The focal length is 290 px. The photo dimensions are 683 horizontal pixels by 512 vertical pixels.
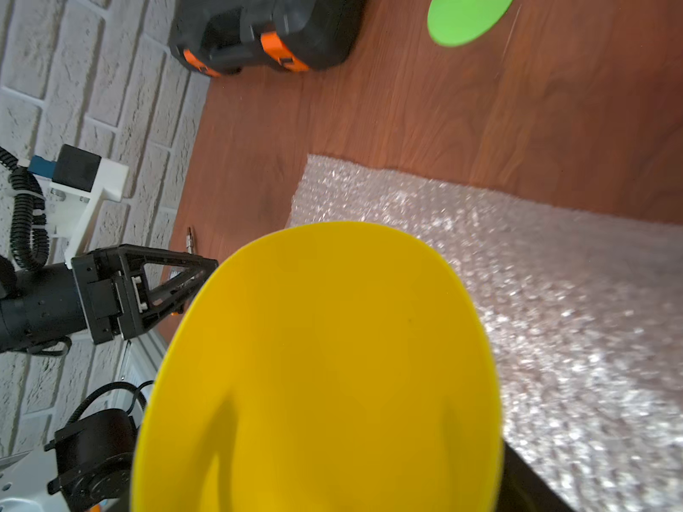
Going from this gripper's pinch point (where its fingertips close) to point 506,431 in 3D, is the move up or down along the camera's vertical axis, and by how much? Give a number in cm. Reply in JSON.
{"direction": "down", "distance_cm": 6.3}

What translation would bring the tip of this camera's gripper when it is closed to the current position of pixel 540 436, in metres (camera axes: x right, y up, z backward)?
(0.129, -0.059, -0.092)

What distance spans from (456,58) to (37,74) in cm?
58.9

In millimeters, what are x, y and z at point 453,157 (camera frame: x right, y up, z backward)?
(92, 76, -237)

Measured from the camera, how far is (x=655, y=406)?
0.159 meters

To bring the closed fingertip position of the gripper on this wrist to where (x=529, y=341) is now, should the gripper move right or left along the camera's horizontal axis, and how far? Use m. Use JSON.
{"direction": "right", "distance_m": 0.127}

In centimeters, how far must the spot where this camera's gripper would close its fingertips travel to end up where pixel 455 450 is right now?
3.6

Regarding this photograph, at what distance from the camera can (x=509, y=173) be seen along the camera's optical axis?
212 millimetres

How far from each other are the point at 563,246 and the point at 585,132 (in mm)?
71

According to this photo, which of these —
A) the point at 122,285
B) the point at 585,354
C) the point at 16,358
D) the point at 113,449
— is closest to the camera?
the point at 585,354

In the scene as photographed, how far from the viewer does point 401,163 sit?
0.265 meters

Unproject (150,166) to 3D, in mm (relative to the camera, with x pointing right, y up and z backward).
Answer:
(-379, 166, -565)

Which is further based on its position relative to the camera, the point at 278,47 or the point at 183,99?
the point at 183,99

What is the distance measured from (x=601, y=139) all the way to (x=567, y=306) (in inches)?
4.02

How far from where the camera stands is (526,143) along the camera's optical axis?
0.207 metres

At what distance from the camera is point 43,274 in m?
0.228

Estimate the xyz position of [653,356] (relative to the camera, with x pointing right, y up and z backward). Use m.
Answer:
(0.174, -0.052, -0.161)

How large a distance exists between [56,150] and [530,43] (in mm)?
655

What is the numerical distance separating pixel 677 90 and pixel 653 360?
144 millimetres

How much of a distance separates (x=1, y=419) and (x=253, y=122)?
67.1 cm

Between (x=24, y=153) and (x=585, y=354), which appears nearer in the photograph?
(x=585, y=354)

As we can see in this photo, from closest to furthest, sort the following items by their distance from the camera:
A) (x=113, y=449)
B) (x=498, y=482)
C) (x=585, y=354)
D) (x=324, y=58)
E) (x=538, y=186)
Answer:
(x=498, y=482) → (x=585, y=354) → (x=538, y=186) → (x=324, y=58) → (x=113, y=449)

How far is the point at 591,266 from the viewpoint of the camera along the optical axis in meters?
0.180

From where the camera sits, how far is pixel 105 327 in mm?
229

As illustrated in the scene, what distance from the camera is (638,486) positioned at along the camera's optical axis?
0.161m

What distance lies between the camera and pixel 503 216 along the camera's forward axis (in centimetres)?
21.1

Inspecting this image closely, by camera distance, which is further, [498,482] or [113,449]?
[113,449]
